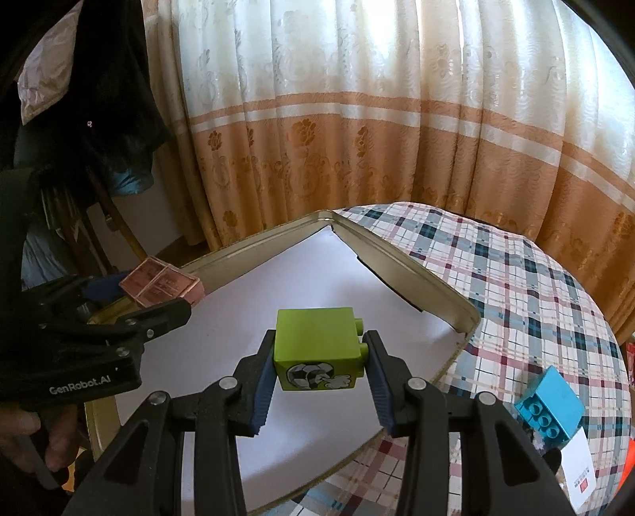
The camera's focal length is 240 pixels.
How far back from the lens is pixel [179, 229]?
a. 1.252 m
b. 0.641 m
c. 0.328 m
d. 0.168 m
a
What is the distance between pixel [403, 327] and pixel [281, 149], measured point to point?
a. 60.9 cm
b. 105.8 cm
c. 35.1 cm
a
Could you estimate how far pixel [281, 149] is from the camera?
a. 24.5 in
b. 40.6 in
a
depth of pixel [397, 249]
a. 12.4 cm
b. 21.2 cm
b
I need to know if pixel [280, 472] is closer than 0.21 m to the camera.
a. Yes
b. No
a
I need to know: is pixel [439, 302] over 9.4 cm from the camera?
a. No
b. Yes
b
